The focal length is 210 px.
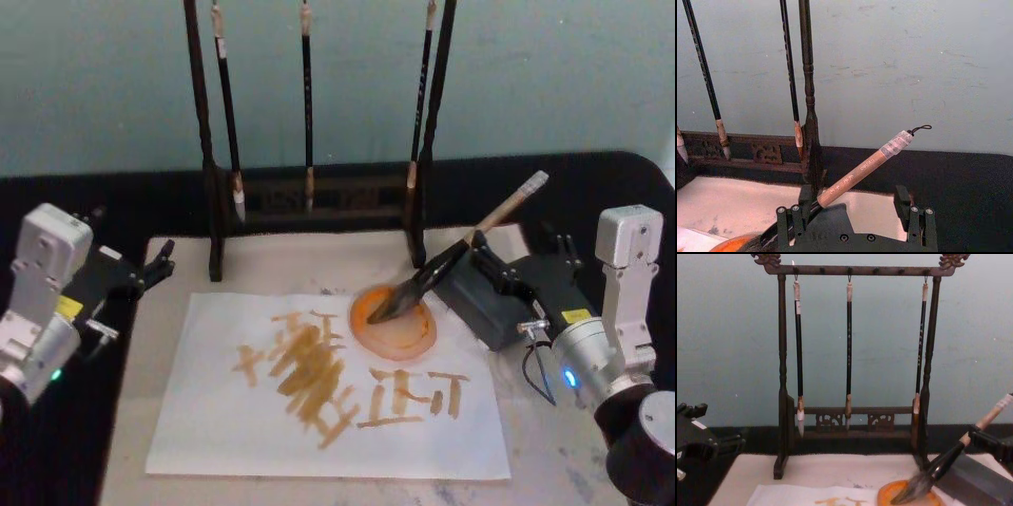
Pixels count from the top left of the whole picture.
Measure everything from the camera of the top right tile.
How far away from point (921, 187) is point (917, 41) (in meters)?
0.263

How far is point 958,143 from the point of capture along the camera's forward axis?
449 mm

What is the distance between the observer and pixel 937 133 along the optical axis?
0.448 meters

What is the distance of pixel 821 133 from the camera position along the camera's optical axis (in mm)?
498

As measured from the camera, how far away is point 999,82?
38.6 cm

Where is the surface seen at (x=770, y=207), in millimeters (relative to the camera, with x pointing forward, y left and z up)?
(322, 115, -127)

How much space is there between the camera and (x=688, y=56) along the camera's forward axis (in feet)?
1.560

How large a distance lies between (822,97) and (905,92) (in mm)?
179

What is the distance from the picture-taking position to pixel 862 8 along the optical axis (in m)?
0.377

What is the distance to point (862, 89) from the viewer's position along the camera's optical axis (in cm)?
43.7

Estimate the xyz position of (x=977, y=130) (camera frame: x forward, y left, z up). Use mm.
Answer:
(431, -280, -10)

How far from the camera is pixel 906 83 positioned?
0.417 metres

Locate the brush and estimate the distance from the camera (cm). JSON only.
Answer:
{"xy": [858, 174], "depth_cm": 20.7}

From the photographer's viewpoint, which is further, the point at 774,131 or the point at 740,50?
the point at 774,131

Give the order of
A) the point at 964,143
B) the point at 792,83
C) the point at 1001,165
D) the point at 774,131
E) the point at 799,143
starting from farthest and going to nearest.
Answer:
1. the point at 774,131
2. the point at 964,143
3. the point at 1001,165
4. the point at 799,143
5. the point at 792,83

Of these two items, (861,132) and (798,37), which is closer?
(798,37)

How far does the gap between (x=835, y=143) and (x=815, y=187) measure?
0.203 m

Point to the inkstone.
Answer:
(732, 244)

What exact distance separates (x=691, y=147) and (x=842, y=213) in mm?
276
